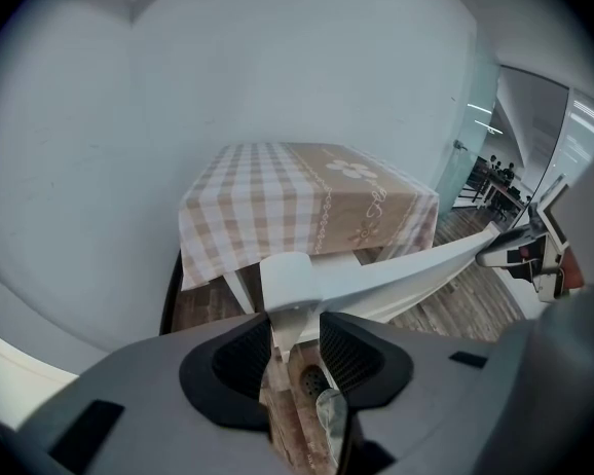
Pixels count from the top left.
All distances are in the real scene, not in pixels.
Distance from point (305, 124) to point (190, 321)?

134.6 cm

Work out which of point (176, 266) and point (190, 321) is closer to the camera.

point (190, 321)

is point (430, 221) behind point (246, 181) depth-wise
Yes or no?

yes

does the camera sit more than 120 cm from point (193, 128)
Yes or no?

no

